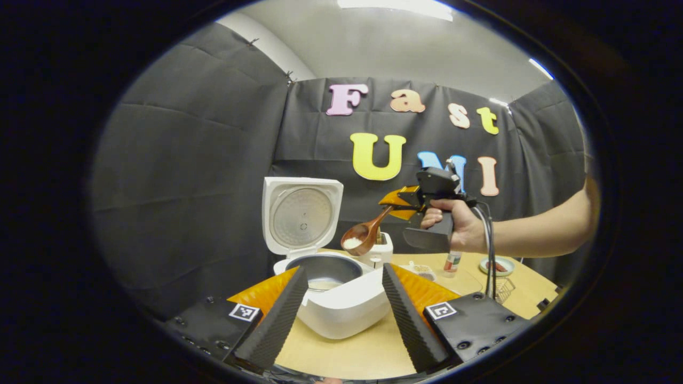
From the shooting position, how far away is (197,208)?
579 millimetres

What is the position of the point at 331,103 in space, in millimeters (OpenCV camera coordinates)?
(-75, -715, 1027)

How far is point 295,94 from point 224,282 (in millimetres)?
1518

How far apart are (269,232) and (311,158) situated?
0.71 metres

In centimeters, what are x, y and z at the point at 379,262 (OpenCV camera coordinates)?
(13.7, 28.8, 58.0)

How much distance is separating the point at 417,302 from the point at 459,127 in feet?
4.09

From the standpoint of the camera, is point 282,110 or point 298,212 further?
point 282,110

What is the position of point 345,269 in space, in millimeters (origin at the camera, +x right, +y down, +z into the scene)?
(10, 276, 504)

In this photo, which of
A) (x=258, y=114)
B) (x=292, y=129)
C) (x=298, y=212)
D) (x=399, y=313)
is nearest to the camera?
(x=399, y=313)

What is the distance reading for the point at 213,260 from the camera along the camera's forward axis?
626 millimetres

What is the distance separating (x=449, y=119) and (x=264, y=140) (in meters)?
1.25

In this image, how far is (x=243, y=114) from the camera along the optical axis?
76.2 cm

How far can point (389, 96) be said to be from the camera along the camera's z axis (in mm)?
976

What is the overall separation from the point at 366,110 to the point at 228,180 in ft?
3.20

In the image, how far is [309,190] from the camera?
466mm

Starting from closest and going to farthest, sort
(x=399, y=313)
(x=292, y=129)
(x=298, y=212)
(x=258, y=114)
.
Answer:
(x=399, y=313) < (x=298, y=212) < (x=258, y=114) < (x=292, y=129)

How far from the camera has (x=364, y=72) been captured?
6.290 ft

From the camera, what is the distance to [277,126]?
1.03 m

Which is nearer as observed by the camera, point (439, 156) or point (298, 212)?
point (298, 212)

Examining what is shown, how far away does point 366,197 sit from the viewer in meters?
1.00

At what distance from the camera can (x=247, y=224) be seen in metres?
0.87

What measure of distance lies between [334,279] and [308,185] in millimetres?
373

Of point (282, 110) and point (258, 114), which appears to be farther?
point (282, 110)
